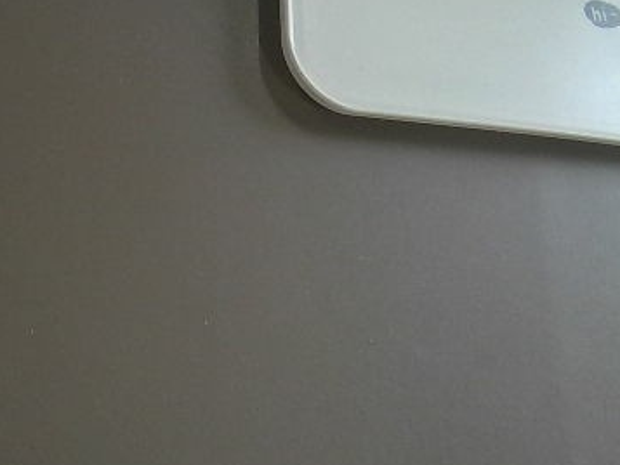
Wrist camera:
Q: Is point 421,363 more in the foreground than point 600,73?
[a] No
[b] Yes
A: b
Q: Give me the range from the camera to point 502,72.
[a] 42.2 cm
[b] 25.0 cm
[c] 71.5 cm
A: a
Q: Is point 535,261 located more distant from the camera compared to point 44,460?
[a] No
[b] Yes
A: b
